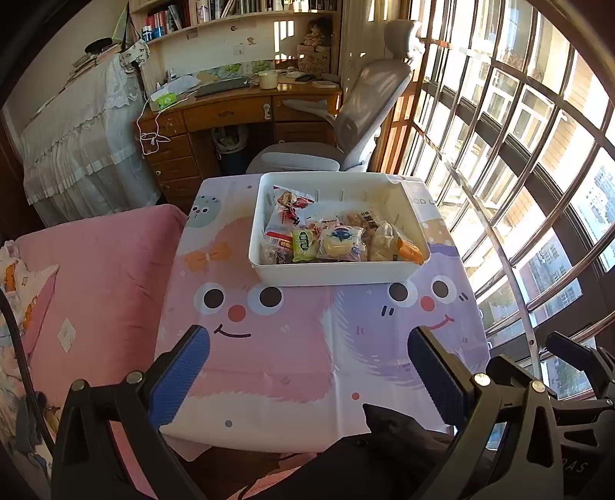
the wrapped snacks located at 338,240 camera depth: 39.6 cm
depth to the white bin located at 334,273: 39.2 cm
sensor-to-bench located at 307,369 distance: 35.7 cm
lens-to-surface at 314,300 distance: 42.5 cm
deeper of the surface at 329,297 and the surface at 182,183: The surface at 182,183
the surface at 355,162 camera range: 73.0 cm
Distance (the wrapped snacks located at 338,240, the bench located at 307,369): 22.1 cm
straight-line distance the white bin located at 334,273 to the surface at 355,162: 49.8 cm
